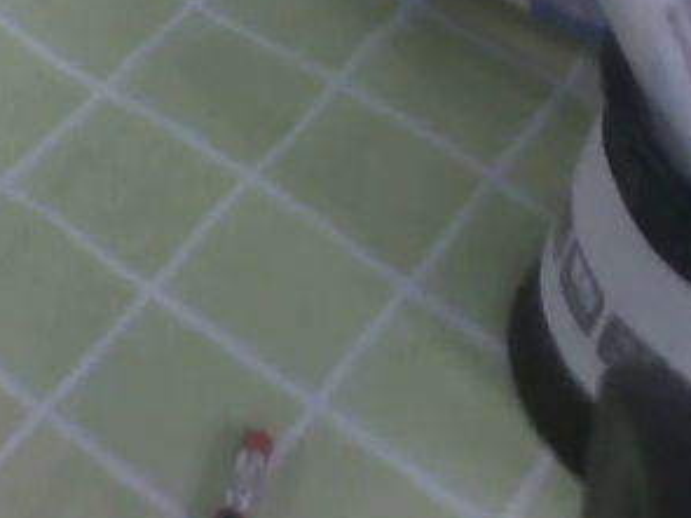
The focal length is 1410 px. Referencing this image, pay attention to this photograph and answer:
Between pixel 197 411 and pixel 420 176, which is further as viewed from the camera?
pixel 420 176

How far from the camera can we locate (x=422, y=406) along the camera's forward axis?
32.8cm

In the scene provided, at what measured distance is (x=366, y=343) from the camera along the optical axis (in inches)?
13.24

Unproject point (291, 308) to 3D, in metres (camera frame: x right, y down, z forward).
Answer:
(-0.013, 0.012, 0.339)

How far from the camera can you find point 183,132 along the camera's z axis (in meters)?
0.365

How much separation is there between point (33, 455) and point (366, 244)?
0.319ft

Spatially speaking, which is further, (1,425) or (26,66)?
(26,66)

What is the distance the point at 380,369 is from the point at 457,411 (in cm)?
2.0

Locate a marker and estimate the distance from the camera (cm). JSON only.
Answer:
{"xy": [689, 59], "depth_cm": 24.7}

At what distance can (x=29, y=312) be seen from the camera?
331 millimetres

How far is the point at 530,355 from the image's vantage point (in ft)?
1.080

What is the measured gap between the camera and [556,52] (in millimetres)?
393

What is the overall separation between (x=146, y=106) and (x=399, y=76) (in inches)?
2.72

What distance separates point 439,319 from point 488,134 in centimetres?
5.9

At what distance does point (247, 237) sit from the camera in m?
0.349

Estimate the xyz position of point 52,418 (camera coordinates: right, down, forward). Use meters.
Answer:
(-0.066, 0.036, 0.316)

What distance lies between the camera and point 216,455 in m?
0.315

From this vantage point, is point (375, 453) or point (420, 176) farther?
point (420, 176)
